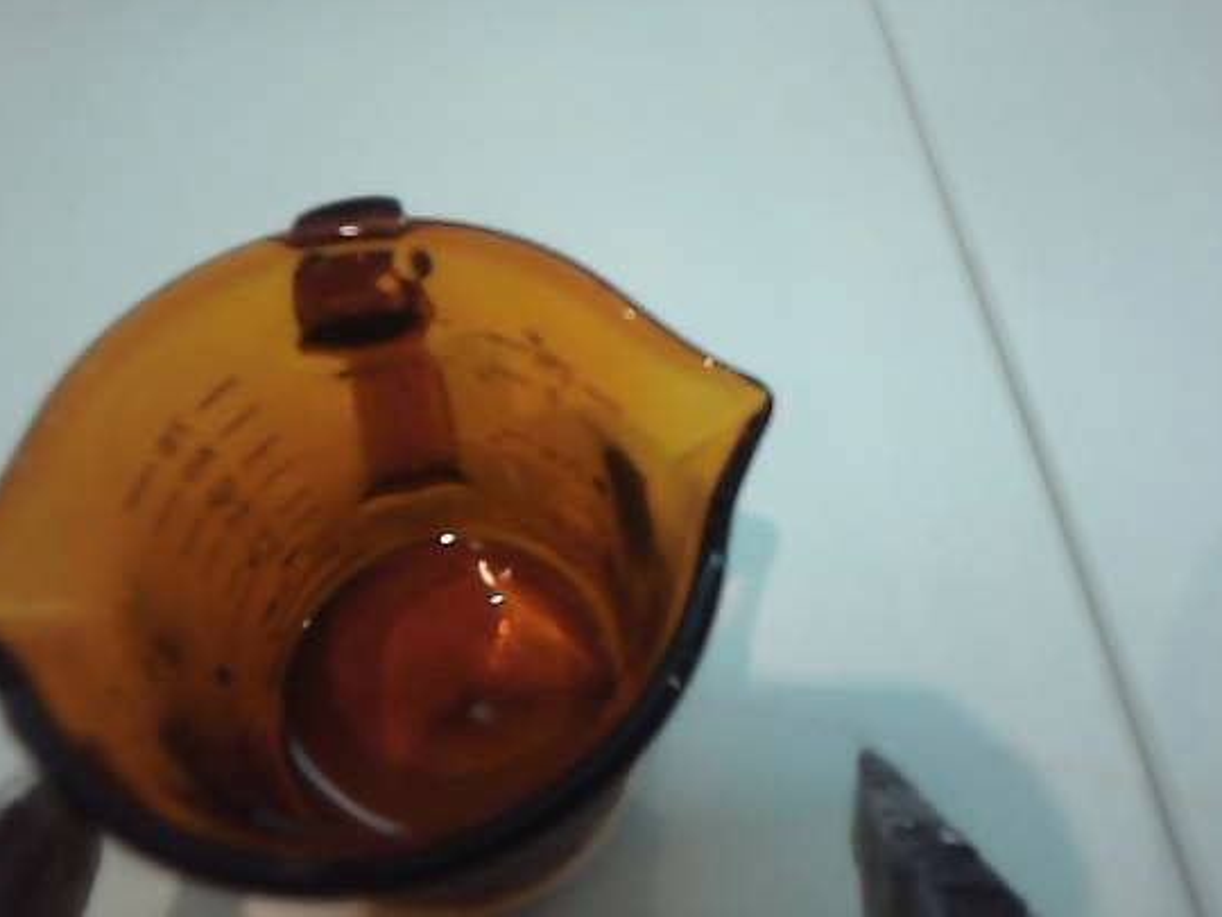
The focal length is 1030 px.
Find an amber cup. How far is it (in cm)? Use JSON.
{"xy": [379, 555], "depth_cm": 14.4}
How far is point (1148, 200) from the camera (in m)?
0.180
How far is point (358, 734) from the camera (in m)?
0.133
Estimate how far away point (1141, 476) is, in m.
0.152
